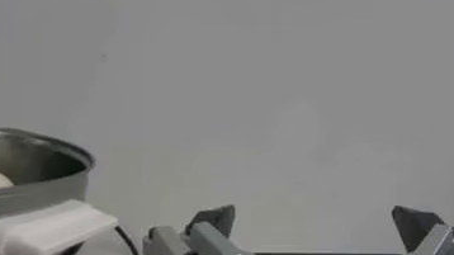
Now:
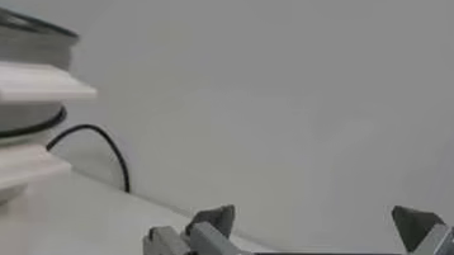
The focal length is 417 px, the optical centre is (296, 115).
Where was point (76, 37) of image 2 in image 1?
[92, 162]
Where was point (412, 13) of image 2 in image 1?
[392, 87]
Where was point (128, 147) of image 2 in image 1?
[137, 234]
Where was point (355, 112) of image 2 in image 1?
[350, 182]
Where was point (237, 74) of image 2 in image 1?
[236, 155]
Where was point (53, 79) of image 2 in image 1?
[80, 216]
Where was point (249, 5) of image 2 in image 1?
[240, 91]
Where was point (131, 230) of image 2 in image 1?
out of view
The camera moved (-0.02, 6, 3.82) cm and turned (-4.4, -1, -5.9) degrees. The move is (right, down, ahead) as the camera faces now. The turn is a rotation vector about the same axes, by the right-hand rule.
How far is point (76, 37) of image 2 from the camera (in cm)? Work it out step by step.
Match in image 1: (92, 162)
Lens distortion: small
With the camera's turn undone = (92, 162) rotated by (4.4, 1, 5.9) degrees = (100, 109)
Parallax in y = 109 - 37 = 72 px
Pixels from centre = 109 - 115 = -6 px
Depth = (focal length * move down - pixels from centre * move ahead) / parallax = (417 * 6 - (-6) * 3.82) / 72 = (2502 - (-22.92)) / 72 = 2524.92 / 72 = 35.1 cm
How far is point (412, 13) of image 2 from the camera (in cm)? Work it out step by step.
Match in image 1: (392, 87)
Lens distortion: small
With the camera's turn undone = (392, 87) rotated by (4.4, 1, 5.9) degrees = (404, 65)
Parallax in y = 65 - 13 = 52 px
Pixels from centre = 65 - 115 = -50 px
Depth = (focal length * move down - pixels from centre * move ahead) / parallax = (417 * 6 - (-50) * 3.82) / 52 = (2502 - (-191)) / 52 = 2693 / 52 = 51.8 cm
